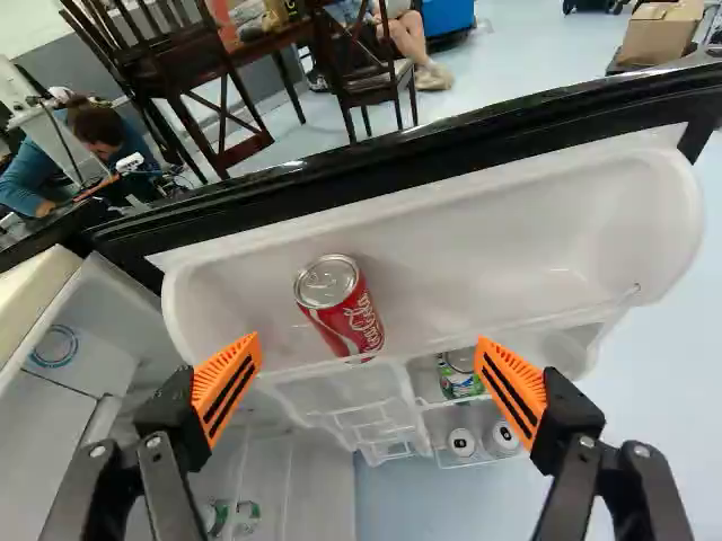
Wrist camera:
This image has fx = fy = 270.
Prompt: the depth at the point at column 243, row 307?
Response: 26 cm

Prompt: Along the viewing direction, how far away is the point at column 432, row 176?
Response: 19 cm

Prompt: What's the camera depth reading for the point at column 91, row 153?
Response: 111 cm

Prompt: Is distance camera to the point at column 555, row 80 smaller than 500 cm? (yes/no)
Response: yes

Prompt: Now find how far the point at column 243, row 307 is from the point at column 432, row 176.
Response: 21 cm

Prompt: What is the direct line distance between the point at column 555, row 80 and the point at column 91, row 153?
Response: 289 cm

